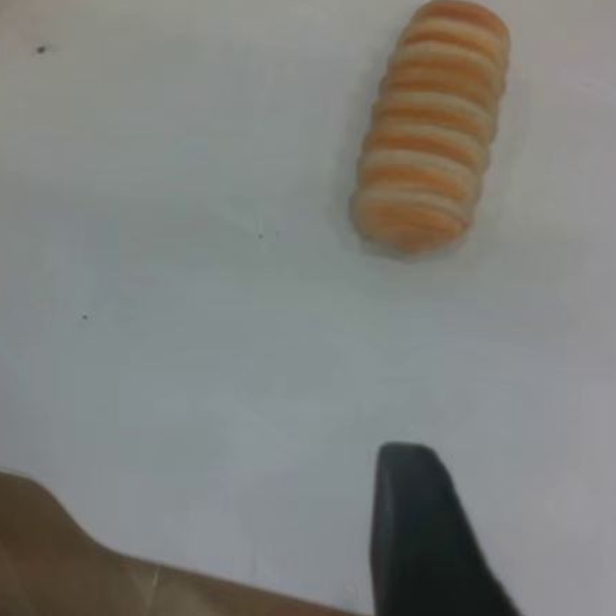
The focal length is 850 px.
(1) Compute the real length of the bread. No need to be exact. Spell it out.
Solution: fourteen centimetres
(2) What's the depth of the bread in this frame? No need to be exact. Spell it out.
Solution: forty-three centimetres
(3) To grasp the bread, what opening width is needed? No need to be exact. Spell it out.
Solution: six centimetres
